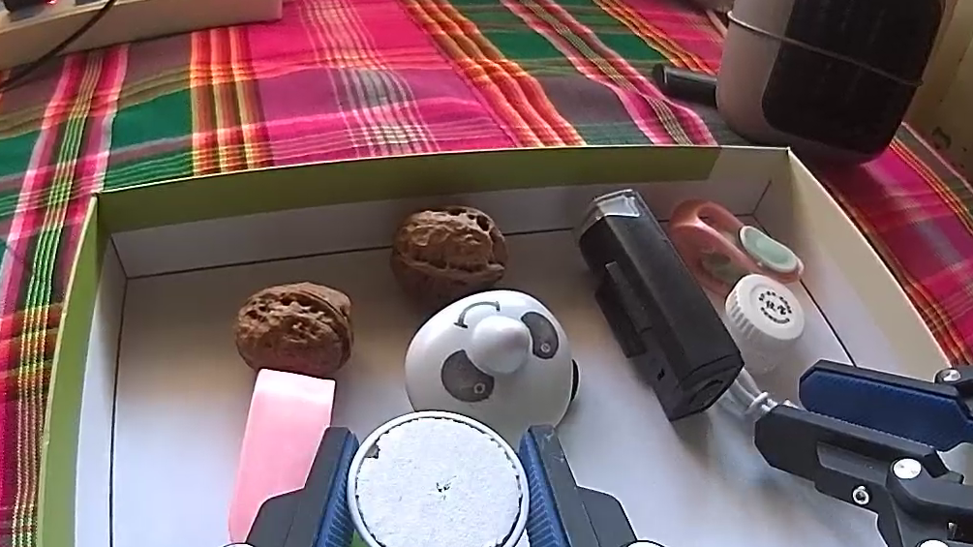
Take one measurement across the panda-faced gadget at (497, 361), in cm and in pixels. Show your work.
Physical span ~ 4.4 cm
Opposite edges: (416, 332), (575, 389)
Span in pixels = sqrt((575 - 416)**2 + (389 - 332)**2) = 169 px
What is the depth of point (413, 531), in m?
0.101
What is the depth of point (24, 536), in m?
0.114
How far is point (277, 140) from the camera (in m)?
0.221
